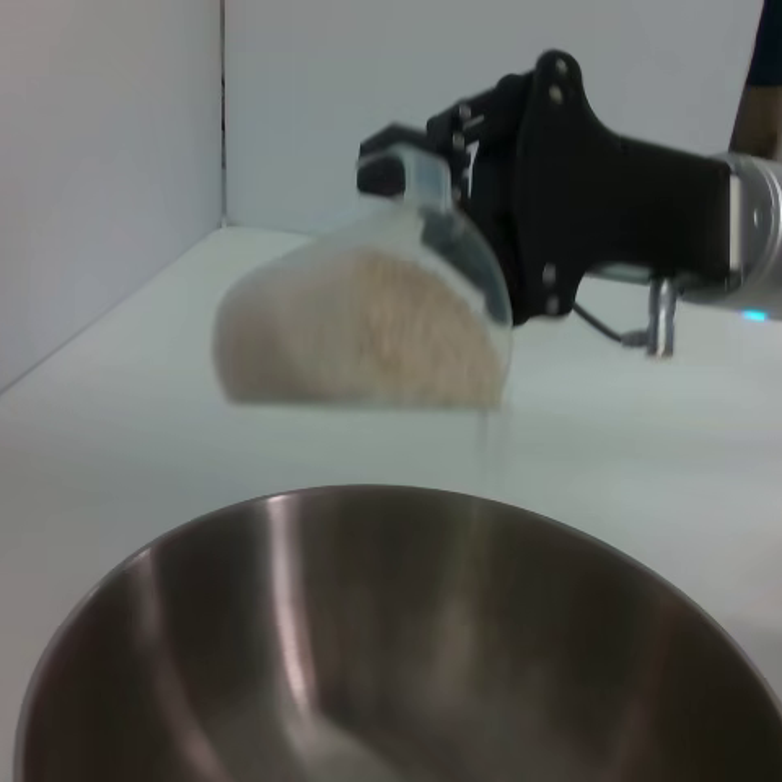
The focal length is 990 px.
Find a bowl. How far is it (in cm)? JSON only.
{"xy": [364, 634], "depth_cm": 40.0}
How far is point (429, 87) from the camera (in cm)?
77.4
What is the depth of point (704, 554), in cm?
49.3
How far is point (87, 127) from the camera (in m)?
0.64
